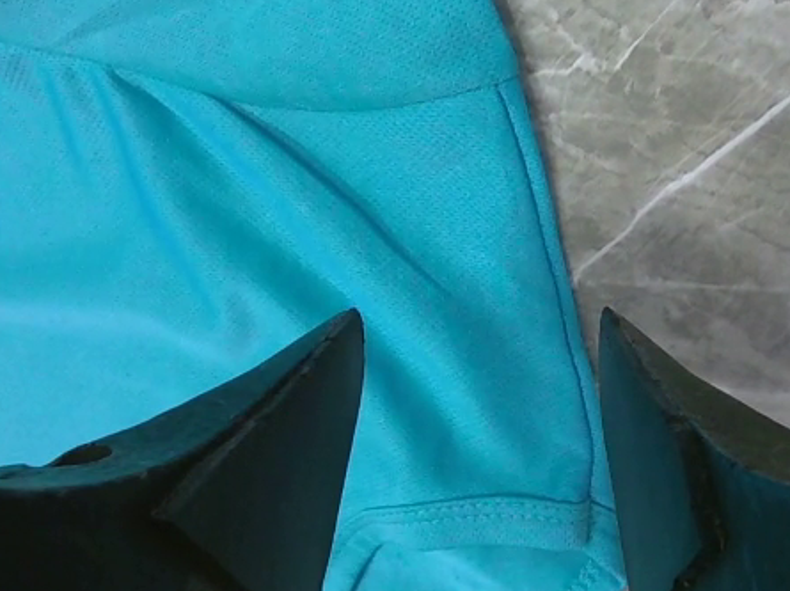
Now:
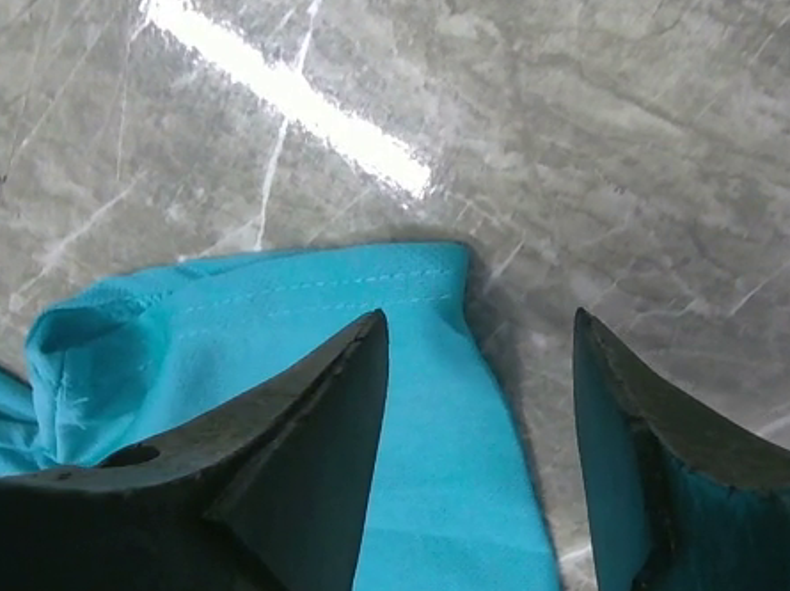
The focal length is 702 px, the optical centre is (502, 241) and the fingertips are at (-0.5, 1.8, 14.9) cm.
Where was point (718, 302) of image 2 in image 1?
[604, 57]
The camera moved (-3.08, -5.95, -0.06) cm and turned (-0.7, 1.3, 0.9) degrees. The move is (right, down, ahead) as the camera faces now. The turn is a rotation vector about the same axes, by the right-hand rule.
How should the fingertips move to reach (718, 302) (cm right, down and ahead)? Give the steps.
Match in image 1: (604, 57)
Lens distortion: small
Corrected for the turn = (604, 57) rotated by (0.7, -1.3, -0.9) degrees = (585, 47)
Disparity in y = 47 - 302 = -255 px
Pixels from centre = 47 - 241 = -194 px
Depth = (focal length * move down - pixels from centre * move ahead) / disparity = (702 * (-5.95) - (-194) * (-0.06)) / (-255) = (-4176.9 - 11.64) / (-255) = -4188.54 / (-255) = 16.4 cm
Right of the camera = (x - centre x) * depth / focal length = (718 - 502) * 16.4 / 702 = 5.0 cm
Down from the camera = (y - centre y) * depth / focal length = (302 - 241) * 16.4 / 702 = 1.4 cm
From the fingertips = (right, down, depth) - fingertips = (5.0, 1.4, 16.4) - (-0.5, 1.8, 14.9) = (5.5, -0.4, 1.5) cm
If I closed now, would that point be between the fingertips? no
